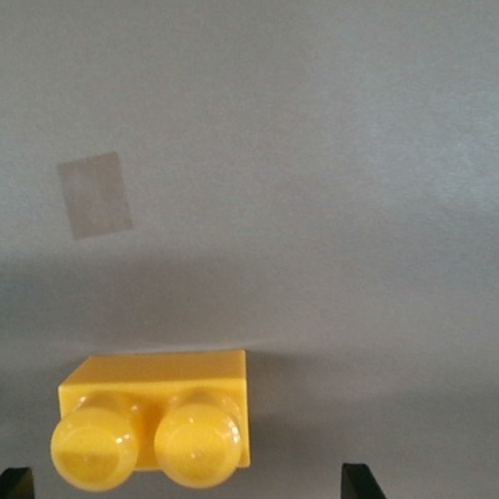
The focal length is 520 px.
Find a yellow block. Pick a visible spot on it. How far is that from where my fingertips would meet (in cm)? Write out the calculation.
Where the fingertips would meet: at (190, 476), depth: about 16.4 cm
Yellow block: at (169, 413), depth: about 15.7 cm
Forward = object depth - fingertip depth = 15.7 - 16.4 = -0.7 cm
Right of the fingertips: about -0.6 cm
Down from the fingertips: about -2.2 cm
Distance = sqrt(forward^2 + right^2 + down^2) = sqrt((-0.7)^2 + (-0.6)^2 + (-2.2)^2) = 2.4 cm
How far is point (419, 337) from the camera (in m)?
0.20
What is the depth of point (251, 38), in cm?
19.1
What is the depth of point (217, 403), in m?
0.16
